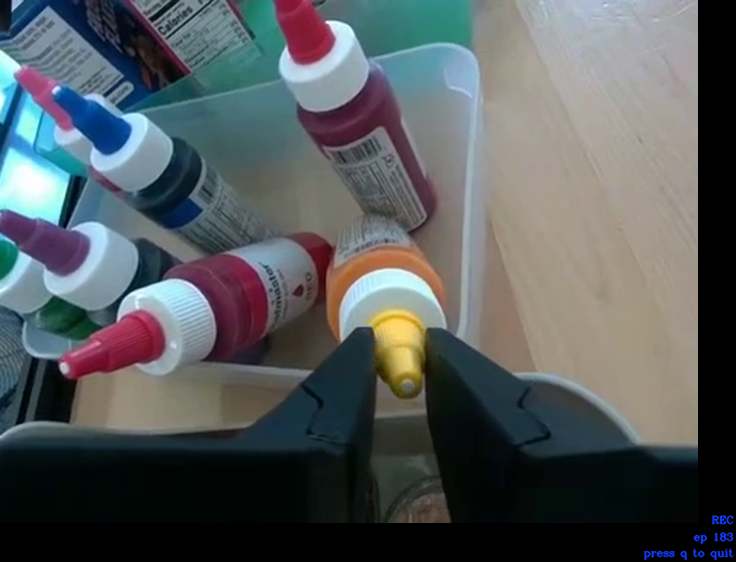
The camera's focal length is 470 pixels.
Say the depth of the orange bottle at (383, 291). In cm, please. 11.4 centimeters
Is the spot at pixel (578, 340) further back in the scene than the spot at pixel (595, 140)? no
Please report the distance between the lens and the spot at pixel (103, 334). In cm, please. 12.7 centimeters
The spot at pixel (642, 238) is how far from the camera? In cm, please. 18.0 centimeters
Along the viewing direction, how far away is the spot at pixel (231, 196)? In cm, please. 20.7 centimeters
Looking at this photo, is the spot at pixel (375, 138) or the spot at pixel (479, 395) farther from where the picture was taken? the spot at pixel (375, 138)
